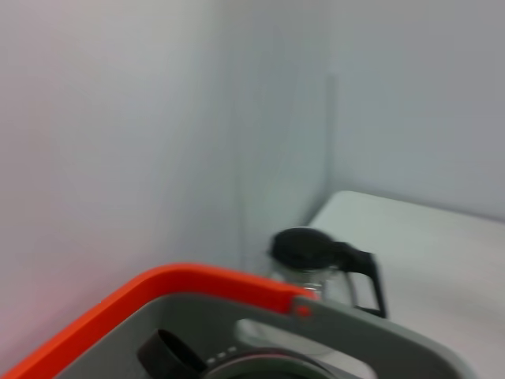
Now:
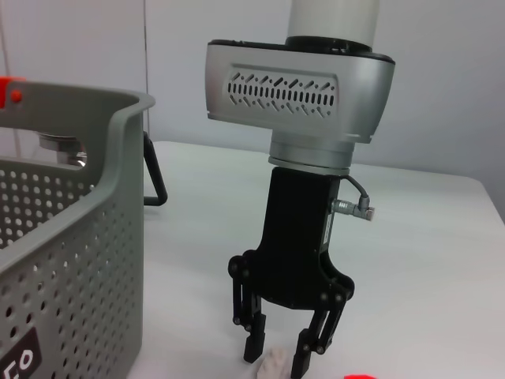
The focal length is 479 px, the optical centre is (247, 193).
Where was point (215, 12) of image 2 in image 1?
[417, 67]
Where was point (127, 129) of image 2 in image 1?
out of view
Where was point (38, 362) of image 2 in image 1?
out of view
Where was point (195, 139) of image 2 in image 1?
[378, 190]
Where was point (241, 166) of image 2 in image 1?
[439, 241]
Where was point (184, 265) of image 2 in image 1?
out of view
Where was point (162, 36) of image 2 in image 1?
[353, 89]
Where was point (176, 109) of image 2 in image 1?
[360, 159]
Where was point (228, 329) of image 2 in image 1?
out of view
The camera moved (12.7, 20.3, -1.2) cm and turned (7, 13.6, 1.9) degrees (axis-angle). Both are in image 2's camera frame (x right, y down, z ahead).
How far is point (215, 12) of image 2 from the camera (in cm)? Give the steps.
In image 1: (417, 67)
Lens distortion: small
Without the rotation = (417, 67) rotated by (-7, -13.6, -1.9) degrees = (291, 130)
Shift in y = 130 - 12 = 118 px
Pixels from centre = 130 - 193 = -63 px
Depth = (focal length * move down - pixels from centre * move ahead) / shift = (479 * 20.3 - (-63) * (-1.2)) / 118 = (9723.7 - 75.6) / 118 = 9648.1 / 118 = 81.8 cm
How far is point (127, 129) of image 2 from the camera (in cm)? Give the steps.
In image 1: out of view, so can't triangulate
Estimated depth ~ 26.6 cm
